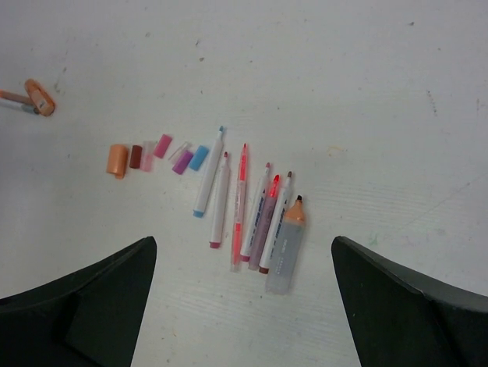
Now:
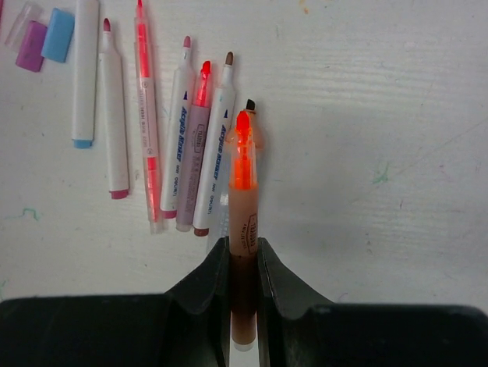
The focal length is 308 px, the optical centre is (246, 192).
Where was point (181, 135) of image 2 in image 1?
[258, 212]
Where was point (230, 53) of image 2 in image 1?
[290, 171]
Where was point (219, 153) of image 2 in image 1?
[280, 223]
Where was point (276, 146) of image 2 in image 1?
[312, 221]
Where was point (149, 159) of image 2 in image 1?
[237, 224]
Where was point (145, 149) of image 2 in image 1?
[235, 218]
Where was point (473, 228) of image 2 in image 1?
[431, 275]
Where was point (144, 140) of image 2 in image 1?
[237, 214]
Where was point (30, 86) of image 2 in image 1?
[173, 181]
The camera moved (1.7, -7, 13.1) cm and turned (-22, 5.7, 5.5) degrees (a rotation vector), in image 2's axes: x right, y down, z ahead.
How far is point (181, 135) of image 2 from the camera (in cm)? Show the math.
Match in image 1: (258, 212)
Lens distortion: small
With the camera's turn undone = (258, 212) rotated by (22, -5.7, -5.5) degrees = (223, 90)
Disparity in y = 90 - 135 = -45 px
Pixels from centre = 90 - 192 = -102 px
Depth = (focal length × move down - pixels from centre × move ahead) / disparity = (308 × (-7) - (-102) × 13.1) / (-45) = (-2156 - (-1336.2)) / (-45) = -819.8 / (-45) = 18.2 cm
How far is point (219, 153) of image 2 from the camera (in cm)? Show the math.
Match in image 1: (280, 223)
Lens distortion: small
With the camera's turn undone = (280, 223) rotated by (22, -5.7, -5.5) degrees = (247, 100)
Disparity in y = 100 - 153 = -53 px
Pixels from centre = 100 - 192 = -92 px
Depth = (focal length × move down - pixels from centre × move ahead) / disparity = (308 × (-7) - (-92) × 13.1) / (-53) = (-2156 - (-1205.2)) / (-53) = -950.8 / (-53) = 17.9 cm
